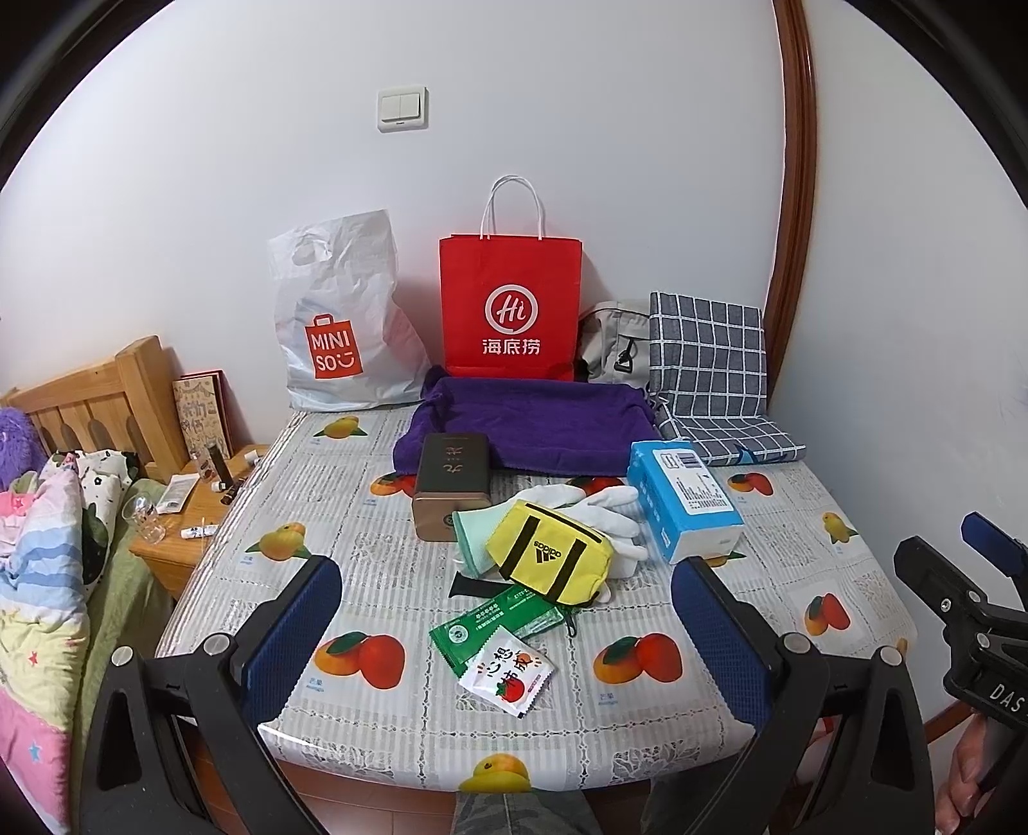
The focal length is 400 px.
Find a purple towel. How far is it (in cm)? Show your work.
Position in the image: (527, 421)
Endpoints: (410, 421), (655, 426)
Size in the image = √((655 - 410)² + (426 - 421)²) = 245 px
Physical size ≈ 36.3 cm
Depth = focal length × physical size / size in the image = 400 × 36.3 / 245 = 59.3 cm
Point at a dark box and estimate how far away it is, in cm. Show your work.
Position in the image: (451, 482)
Endpoints: (414, 487), (489, 487)
Size in the image = 489 - 414 = 75 px
Physical size ≈ 7.8 cm
Depth = focal length × physical size / size in the image = 400 × 7.8 / 75 = 41.6 cm
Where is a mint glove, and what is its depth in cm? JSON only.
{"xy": [473, 543], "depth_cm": 36.9}
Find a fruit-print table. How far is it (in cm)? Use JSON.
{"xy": [360, 514], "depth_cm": 44.4}
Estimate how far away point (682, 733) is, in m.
0.238
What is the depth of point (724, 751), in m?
0.219
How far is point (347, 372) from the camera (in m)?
0.572
